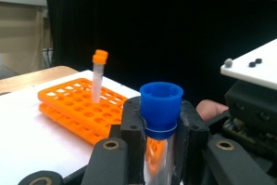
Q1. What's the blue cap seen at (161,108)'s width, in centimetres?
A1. 1.8 centimetres

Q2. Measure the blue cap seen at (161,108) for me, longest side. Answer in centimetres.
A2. 2.7 centimetres

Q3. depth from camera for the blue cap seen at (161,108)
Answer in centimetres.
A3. 8.7 centimetres

